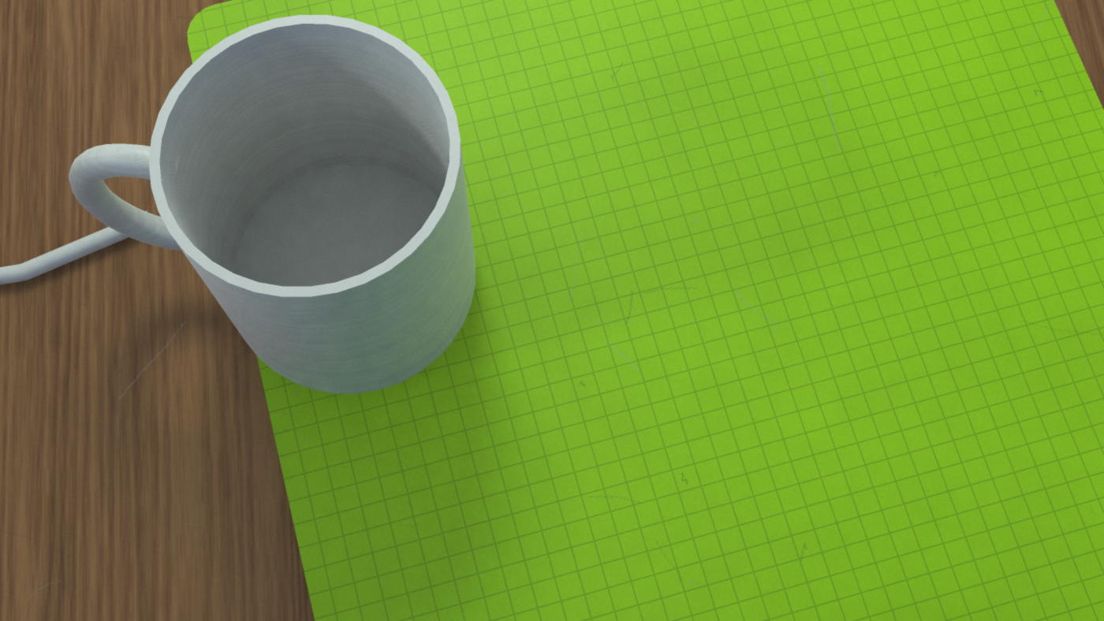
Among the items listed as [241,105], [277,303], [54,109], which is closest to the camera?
[277,303]

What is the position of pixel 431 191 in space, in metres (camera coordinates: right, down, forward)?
(-0.043, -0.043, 0.482)

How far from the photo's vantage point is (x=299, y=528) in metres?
0.448

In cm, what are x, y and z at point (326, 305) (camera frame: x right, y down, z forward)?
(-6.3, -0.1, 37.4)

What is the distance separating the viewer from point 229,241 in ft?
1.516

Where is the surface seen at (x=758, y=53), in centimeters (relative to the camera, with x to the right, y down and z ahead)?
(7.8, -9.8, 50.7)

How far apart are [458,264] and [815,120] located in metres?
0.159

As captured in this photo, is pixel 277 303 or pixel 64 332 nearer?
pixel 277 303

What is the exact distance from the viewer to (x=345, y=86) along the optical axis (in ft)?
1.407

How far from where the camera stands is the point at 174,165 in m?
0.394

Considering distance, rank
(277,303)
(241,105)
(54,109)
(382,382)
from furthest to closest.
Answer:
(54,109)
(382,382)
(241,105)
(277,303)

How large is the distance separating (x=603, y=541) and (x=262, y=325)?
5.35 inches

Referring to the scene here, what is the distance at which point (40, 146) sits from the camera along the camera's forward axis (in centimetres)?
49.4

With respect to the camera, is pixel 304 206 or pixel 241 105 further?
pixel 304 206

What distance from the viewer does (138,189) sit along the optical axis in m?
0.489

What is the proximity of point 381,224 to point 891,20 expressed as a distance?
0.690 feet

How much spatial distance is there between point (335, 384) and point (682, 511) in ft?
0.410

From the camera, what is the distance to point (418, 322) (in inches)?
16.60

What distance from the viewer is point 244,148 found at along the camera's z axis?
0.441 m

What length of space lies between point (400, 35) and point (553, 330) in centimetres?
13.1

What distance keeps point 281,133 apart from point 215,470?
117 mm

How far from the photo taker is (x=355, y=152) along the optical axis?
476 millimetres

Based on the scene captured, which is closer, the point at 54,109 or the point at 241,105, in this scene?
the point at 241,105
